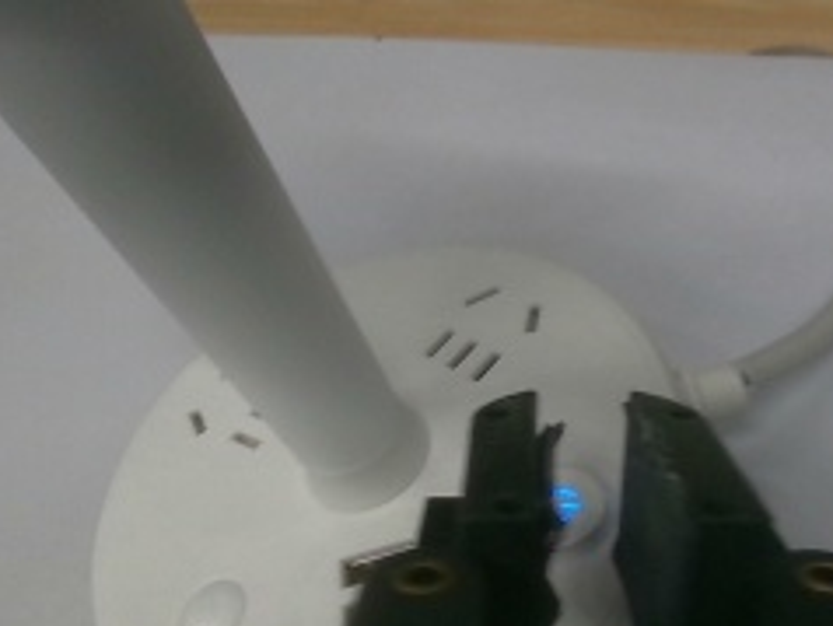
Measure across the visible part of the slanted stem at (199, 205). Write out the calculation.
Physical span ≈ 2.2 cm
Edge pixels: (129, 265), (262, 152)
Span in pixels = √((262 - 129)² + (265 - 152)²) = 175 px
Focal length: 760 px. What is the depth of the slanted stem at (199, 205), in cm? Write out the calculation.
Depth = focal length × physical span / span in pixels = 760 × 2.2 / 175 = 9.6 cm
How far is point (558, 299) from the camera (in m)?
0.16
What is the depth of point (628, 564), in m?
0.10
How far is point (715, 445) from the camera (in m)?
0.09
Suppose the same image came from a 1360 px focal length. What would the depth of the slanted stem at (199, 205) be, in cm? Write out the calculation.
Depth = focal length × physical span / span in pixels = 1360 × 2.2 / 175 = 17.1 cm
